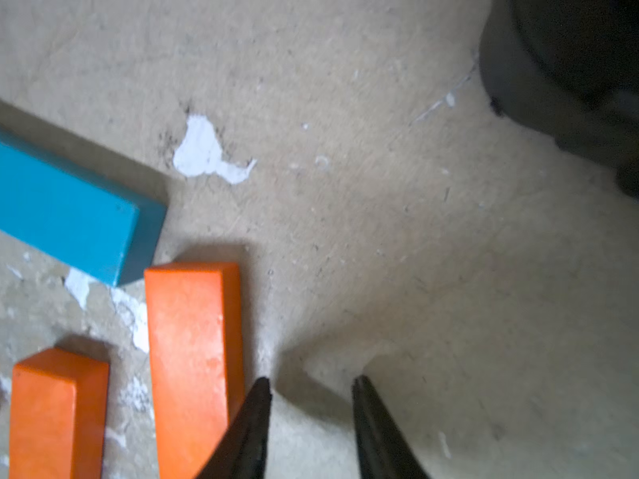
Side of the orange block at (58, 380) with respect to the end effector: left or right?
Left.

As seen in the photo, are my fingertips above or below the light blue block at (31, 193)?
Below.

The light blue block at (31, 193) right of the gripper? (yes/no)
No.

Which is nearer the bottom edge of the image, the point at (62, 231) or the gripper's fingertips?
The gripper's fingertips.

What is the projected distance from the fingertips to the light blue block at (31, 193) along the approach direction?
2.7 cm.

